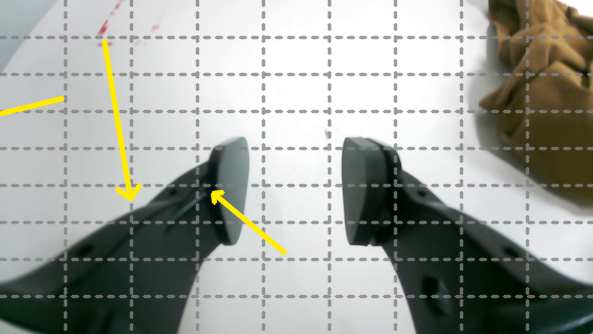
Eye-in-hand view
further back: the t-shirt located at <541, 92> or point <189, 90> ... Point <189, 90>
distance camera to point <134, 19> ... 36.9 cm
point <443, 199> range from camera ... 19.4 cm
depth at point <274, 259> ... 18.0 cm
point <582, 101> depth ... 16.4 cm
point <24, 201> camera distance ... 22.1 cm
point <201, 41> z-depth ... 32.7 cm
